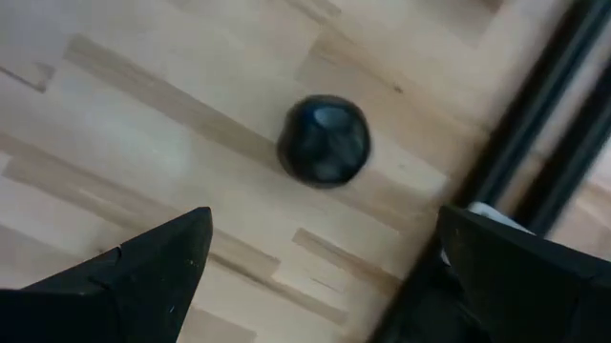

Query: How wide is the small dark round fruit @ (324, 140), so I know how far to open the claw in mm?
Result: 53mm
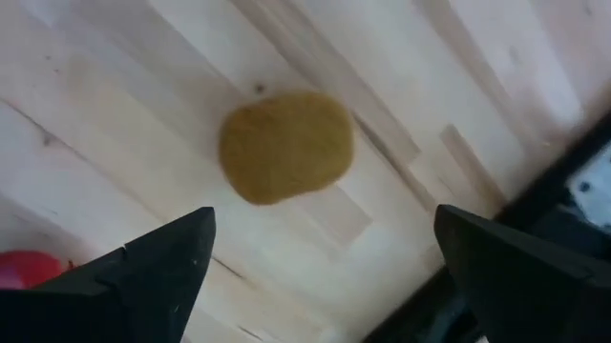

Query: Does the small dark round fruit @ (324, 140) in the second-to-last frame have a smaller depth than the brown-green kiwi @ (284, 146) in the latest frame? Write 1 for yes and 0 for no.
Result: 0
